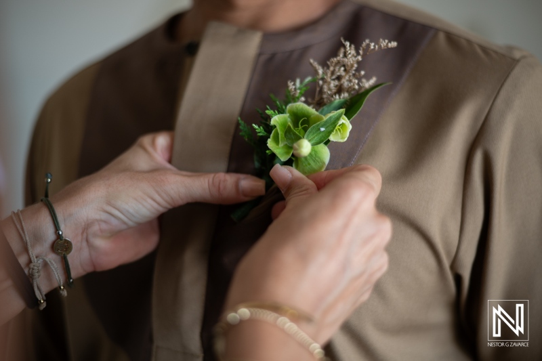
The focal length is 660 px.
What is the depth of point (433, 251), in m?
0.46
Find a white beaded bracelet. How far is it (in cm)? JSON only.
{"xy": [268, 318], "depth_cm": 34.9}
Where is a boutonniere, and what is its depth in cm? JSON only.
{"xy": [311, 117], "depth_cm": 41.0}
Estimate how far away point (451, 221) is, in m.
0.46
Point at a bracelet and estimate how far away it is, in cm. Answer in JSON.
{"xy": [61, 242], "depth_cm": 47.8}
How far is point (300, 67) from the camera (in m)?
0.49
